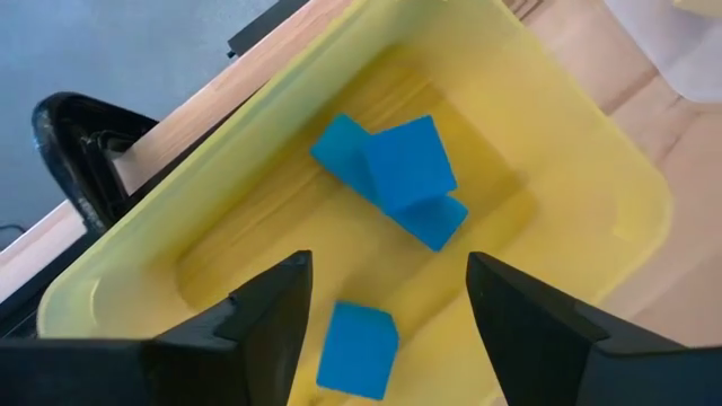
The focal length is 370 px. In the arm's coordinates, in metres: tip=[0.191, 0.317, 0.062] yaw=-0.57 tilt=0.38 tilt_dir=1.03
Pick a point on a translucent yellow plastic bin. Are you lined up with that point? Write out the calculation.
Translucent yellow plastic bin: at (562, 192)
Going straight down, the gripper lands at: (386, 248)
Gap right in the picture ≈ 0.082 m
Gap up in the picture ≈ 0.028 m
Picture right, in the arm's axes = (cos(yaw), sin(yaw)) = (cos(-0.57), sin(-0.57)) = (0.842, -0.540)
Picture up, in the arm's axes = (-sin(yaw), cos(yaw)) = (0.540, 0.842)
Move = gap right * picture right + gap up * picture up = 0.082 * (0.842, -0.540) + 0.028 * (0.540, 0.842) = (0.084, -0.021) m
Target = tip + move = (0.191, 0.317) + (0.084, -0.021) = (0.275, 0.296) m
Distance to move = sqrt(0.084^2 + (-0.021)^2) = 0.087 m
Lined up (within 0.02 m)? 0.087 >= 0.02, so no
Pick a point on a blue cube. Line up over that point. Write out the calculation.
Blue cube: at (362, 337)
Going straight down, the gripper lands at: (386, 248)
Gap right in the picture ≈ -0.011 m
Gap up in the picture ≈ -0.034 m
Picture right, in the arm's axes = (cos(yaw), sin(yaw)) = (cos(-0.57), sin(-0.57)) = (0.842, -0.540)
Picture up, in the arm's axes = (-sin(yaw), cos(yaw)) = (0.540, 0.842)
Move = gap right * picture right + gap up * picture up = -0.011 * (0.842, -0.540) + (-0.034) * (0.540, 0.842) = (-0.028, -0.023) m
Target = tip + move = (0.191, 0.317) + (-0.028, -0.023) = (0.163, 0.294) m
Distance to move = sqrt((-0.028)^2 + (-0.023)^2) = 0.036 m
Lined up to begin with (within 0.02 m)? 0.036 >= 0.02, so no
